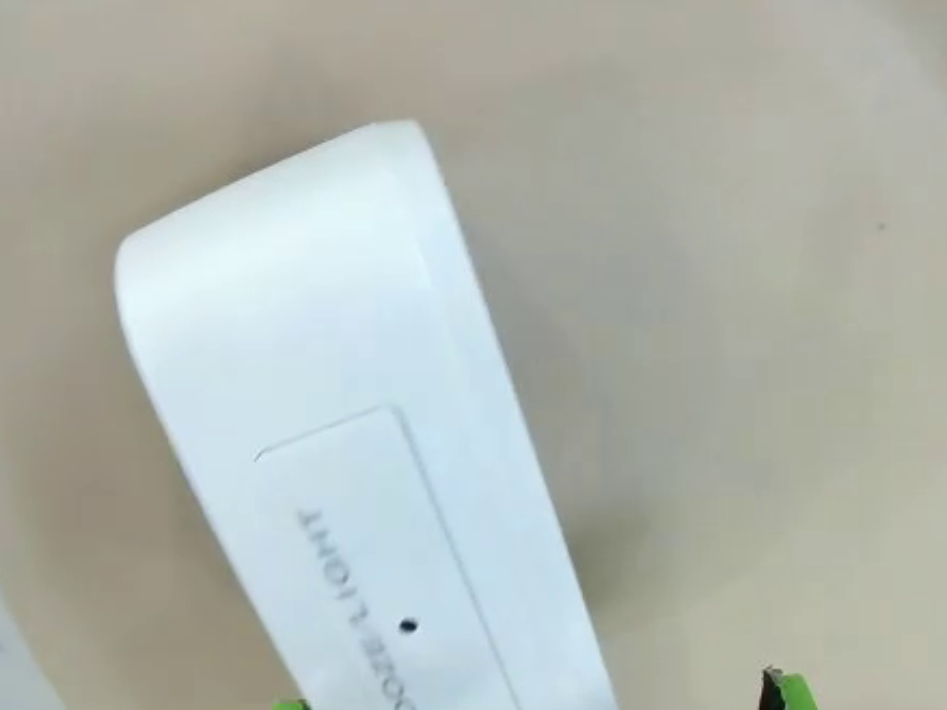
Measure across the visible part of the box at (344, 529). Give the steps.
Real size: about 4.6 cm
Edge pixels: (233, 568), (537, 464)
Apparent size = sqrt((537 - 233)^2 + (568 - 464)^2) = 321 px
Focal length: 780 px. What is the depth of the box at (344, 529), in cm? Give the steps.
Distance from the camera = focal length * real size / apparent size = 780 * 4.6 / 321 = 11.2 cm
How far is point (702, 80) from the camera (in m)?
0.16
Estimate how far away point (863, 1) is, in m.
0.16
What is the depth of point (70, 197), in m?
0.15
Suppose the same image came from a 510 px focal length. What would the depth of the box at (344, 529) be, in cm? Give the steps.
Distance from the camera = focal length * real size / apparent size = 510 * 4.6 / 321 = 7.3 cm
